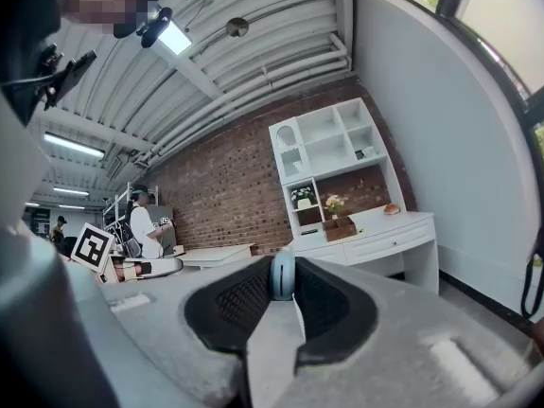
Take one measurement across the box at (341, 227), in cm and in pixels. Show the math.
True span ≈ 18.5 cm
Edge pixels: (325, 232), (354, 224)
Span in the image = √((354 − 325)² + (232 − 224)²) = 30 px
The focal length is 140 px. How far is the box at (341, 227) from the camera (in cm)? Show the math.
Depth = focal length × true span ÷ span in the image = 140 × 18.5 ÷ 30 = 86.3 cm
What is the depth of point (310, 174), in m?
1.25
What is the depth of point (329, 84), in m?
1.70
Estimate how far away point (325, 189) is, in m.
1.50
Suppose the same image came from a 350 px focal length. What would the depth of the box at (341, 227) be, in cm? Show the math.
Depth = focal length × true span ÷ span in the image = 350 × 18.5 ÷ 30 = 215.8 cm
